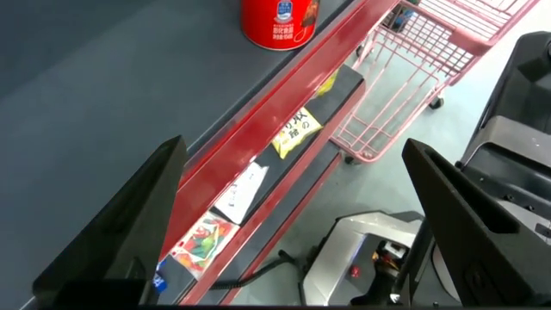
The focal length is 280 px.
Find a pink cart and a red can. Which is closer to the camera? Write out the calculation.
Pink cart: at (433, 37), depth ≈ 62.4 cm
Red can: at (278, 21), depth ≈ 21.0 cm
Comparison: 21.0 < 62.4
Closer to the camera: red can
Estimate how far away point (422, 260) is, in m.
0.327
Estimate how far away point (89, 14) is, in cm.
24.2
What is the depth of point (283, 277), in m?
1.021
